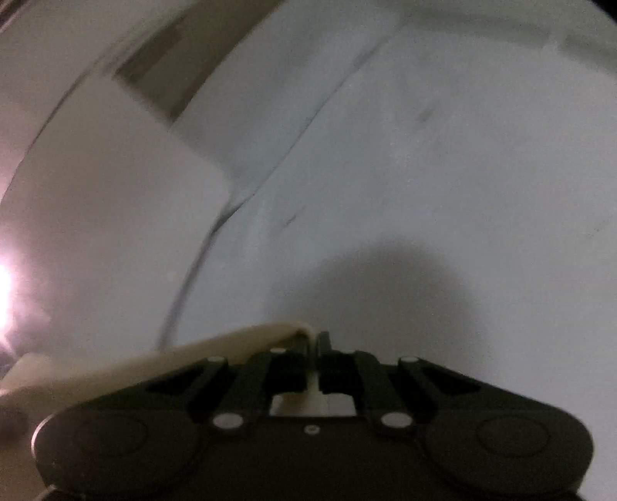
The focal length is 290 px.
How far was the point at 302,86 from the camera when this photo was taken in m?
0.59

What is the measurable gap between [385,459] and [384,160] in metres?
0.47

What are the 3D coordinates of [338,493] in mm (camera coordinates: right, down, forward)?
(4, 37, 36)

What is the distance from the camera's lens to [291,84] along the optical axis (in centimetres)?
58.3

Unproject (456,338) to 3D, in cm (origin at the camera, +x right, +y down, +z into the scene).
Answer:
(15.7, 7.9, 28.3)

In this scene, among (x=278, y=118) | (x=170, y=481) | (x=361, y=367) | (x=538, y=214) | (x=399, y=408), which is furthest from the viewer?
(x=278, y=118)

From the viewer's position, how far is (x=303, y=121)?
594mm

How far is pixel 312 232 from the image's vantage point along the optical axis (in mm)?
451

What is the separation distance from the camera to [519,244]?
0.29 metres

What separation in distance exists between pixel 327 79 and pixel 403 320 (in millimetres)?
597

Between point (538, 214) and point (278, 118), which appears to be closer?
point (538, 214)

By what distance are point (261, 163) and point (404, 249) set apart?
1.263 ft

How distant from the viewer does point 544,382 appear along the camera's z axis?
21.0 centimetres

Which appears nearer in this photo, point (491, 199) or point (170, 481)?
point (170, 481)

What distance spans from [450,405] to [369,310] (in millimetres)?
295

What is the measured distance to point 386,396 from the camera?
2.63 inches

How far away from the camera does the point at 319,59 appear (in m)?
0.60

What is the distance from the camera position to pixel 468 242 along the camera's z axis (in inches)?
12.71

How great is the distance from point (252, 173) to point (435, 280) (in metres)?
0.45

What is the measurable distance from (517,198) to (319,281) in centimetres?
30.7

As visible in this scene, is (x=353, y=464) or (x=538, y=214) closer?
(x=353, y=464)

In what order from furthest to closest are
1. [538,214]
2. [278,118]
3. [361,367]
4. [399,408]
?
[278,118]
[538,214]
[361,367]
[399,408]

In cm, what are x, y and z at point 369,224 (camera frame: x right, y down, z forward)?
(7.8, -6.2, 40.6)
